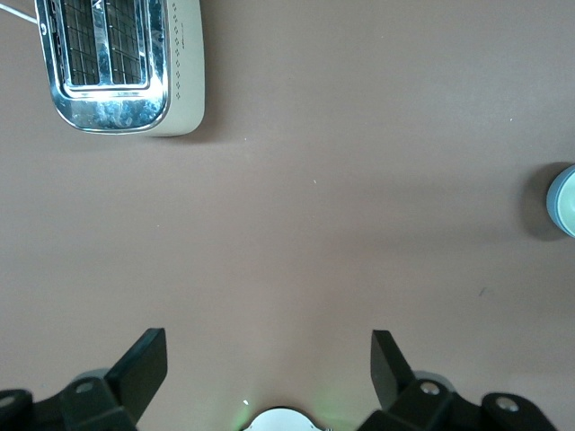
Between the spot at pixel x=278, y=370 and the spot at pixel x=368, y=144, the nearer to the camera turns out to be the spot at pixel x=368, y=144.
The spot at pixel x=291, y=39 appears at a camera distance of 567 mm.
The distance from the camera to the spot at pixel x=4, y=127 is 618 mm.
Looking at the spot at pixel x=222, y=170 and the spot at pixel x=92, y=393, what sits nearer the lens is the spot at pixel x=92, y=393.
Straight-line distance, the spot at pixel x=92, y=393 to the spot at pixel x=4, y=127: 717 mm.
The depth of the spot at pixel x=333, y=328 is 667 mm.
